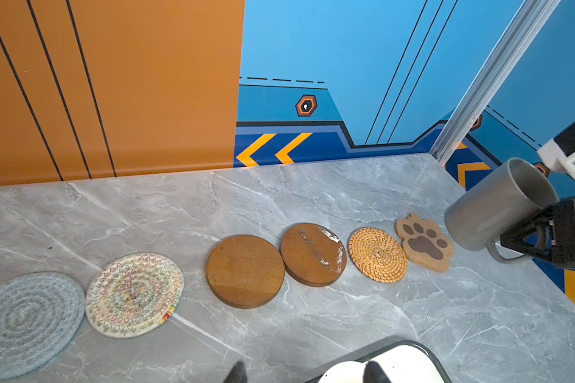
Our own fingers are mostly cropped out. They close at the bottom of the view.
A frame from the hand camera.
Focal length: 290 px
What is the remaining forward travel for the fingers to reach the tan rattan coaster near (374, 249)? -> Approx. 36.0 centimeters.
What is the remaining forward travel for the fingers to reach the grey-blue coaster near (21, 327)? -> Approx. 16.3 centimeters.
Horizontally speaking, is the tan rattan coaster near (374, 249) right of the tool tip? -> Yep
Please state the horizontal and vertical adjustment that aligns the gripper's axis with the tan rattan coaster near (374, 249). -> Move 12.4 centimeters right and 18.6 centimeters down.
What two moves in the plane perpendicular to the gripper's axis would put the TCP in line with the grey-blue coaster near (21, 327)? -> It's 30.1 centimeters left and 14.7 centimeters down in the gripper's frame.
